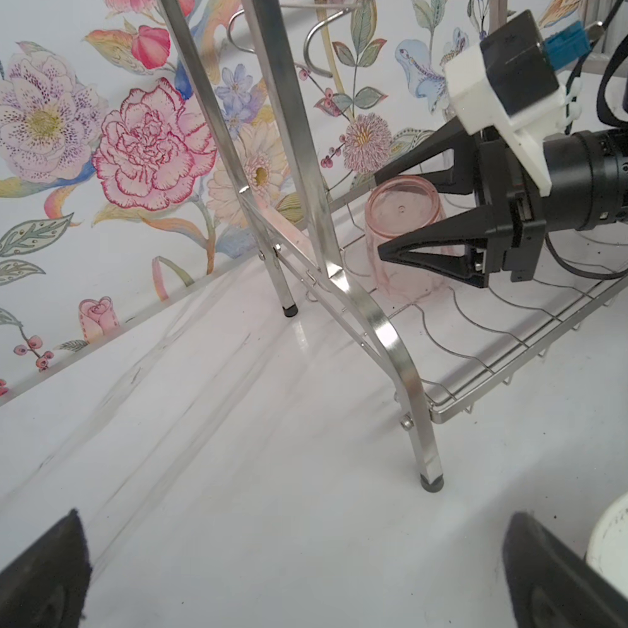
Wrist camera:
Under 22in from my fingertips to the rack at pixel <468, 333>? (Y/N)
Y

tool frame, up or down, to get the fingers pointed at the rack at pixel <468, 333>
down

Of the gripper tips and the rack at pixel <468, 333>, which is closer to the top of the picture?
the rack at pixel <468, 333>

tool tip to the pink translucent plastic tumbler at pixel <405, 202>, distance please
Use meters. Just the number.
0.279

